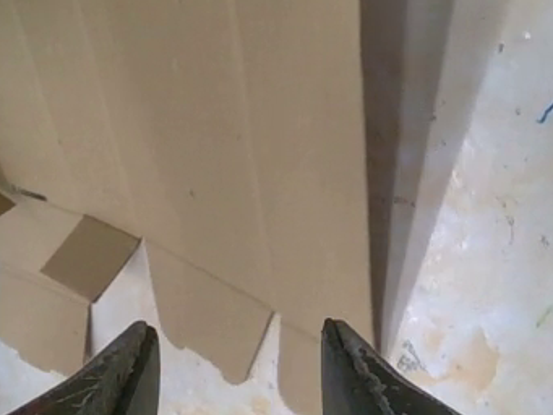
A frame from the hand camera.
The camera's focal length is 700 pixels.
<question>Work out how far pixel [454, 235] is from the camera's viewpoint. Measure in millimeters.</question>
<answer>215</answer>
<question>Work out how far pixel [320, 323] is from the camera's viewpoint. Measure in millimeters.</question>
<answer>261</answer>
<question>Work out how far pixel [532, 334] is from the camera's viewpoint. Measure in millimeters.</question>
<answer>203</answer>
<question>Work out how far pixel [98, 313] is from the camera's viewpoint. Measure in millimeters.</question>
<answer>384</answer>
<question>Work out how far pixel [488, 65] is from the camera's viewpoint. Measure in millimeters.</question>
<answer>197</answer>
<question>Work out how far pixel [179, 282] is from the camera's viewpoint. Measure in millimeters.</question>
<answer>320</answer>
